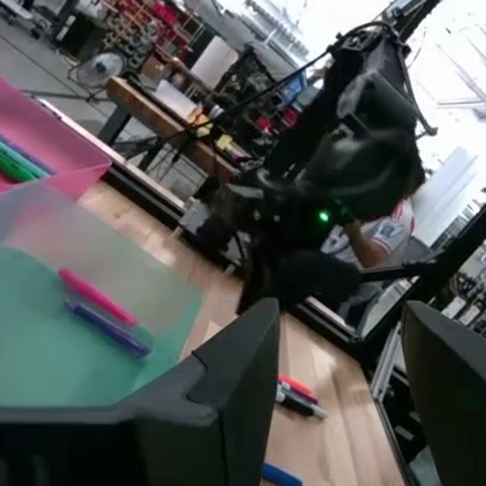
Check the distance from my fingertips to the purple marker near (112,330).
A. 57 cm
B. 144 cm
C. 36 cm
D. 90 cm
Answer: C
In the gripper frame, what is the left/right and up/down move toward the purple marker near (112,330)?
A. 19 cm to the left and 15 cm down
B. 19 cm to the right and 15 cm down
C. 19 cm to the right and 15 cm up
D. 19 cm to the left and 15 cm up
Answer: A
